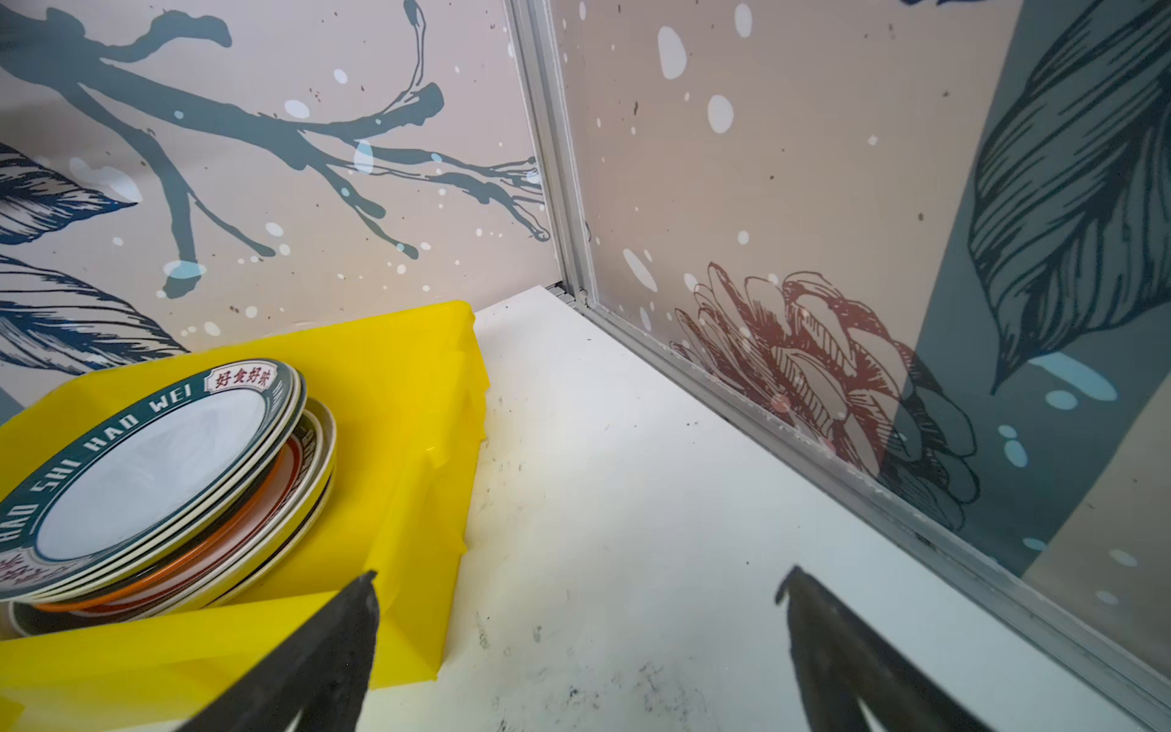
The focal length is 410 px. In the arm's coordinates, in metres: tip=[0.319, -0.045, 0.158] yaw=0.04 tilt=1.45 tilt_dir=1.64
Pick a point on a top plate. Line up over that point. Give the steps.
Top plate: at (132, 474)
Spot straight below the gripper: below the image
Offset right in the image ≈ -0.345 m
Offset up in the image ≈ 0.156 m
Image right, in the arm's axes = (cos(yaw), sin(yaw)) = (cos(0.04), sin(0.04)) = (0.999, 0.040)
Image up, in the arm's axes = (-sin(yaw), cos(yaw)) = (-0.040, 0.999)
Move = offset right * image right + offset up * image up = -0.345 * (0.999, 0.040) + 0.156 * (-0.040, 0.999) = (-0.351, 0.142) m
Target = tip + move = (0.319, -0.045) + (-0.351, 0.142) = (-0.032, 0.097) m
Length of the move = sqrt((-0.351)^2 + 0.142^2) = 0.379 m
Already lined up (within 0.02 m)? 0.379 >= 0.02, so no
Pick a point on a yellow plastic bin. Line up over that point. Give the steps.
Yellow plastic bin: at (396, 372)
Spot straight below the gripper: below the image
Offset right in the image ≈ -0.186 m
Offset up in the image ≈ 0.255 m
Image right, in the arm's axes = (cos(yaw), sin(yaw)) = (cos(0.04), sin(0.04)) = (0.999, 0.040)
Image up, in the arm's axes = (-sin(yaw), cos(yaw)) = (-0.040, 0.999)
Move = offset right * image right + offset up * image up = -0.186 * (0.999, 0.040) + 0.255 * (-0.040, 0.999) = (-0.196, 0.247) m
Target = tip + move = (0.319, -0.045) + (-0.196, 0.247) = (0.123, 0.202) m
Length of the move = sqrt((-0.196)^2 + 0.247^2) = 0.315 m
Already lined up (within 0.02 m)? 0.315 >= 0.02, so no
